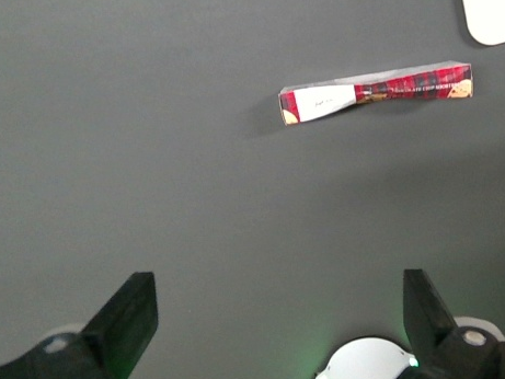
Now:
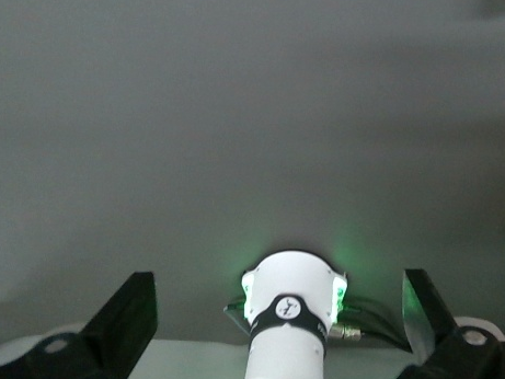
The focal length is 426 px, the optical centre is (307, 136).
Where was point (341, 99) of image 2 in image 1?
[371, 172]
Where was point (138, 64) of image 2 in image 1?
[179, 183]
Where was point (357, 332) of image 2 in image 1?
out of view
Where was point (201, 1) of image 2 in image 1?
[226, 114]
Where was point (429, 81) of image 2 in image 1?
[448, 136]
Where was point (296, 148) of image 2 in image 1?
[339, 229]
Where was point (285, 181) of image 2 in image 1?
[336, 265]
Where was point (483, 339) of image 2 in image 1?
on the gripper
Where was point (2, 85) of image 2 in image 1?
[57, 232]
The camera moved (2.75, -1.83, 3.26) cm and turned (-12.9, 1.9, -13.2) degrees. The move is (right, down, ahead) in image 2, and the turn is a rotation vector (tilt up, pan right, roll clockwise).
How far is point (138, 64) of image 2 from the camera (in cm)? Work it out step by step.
Same point in image 1: (179, 183)
Lens distortion: small
With the camera's turn undone = (179, 183) rotated by (12.9, -1.9, 13.2) degrees = (166, 55)
Parallax in x = 166 − 138 = 28 px
Pixels from centre = 166 − 307 = -141 px
Depth = (focal length × move right − pixels from centre × move ahead) / parallax = (426 × 2.75 − (-141) × 3.26) / 28 = (1171.5 − (-459.66)) / 28 = 1631.16 / 28 = 58.3 cm
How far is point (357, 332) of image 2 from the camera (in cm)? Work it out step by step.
Same point in image 1: out of view, so can't triangulate
Depth by eye ≈ 81.4 cm
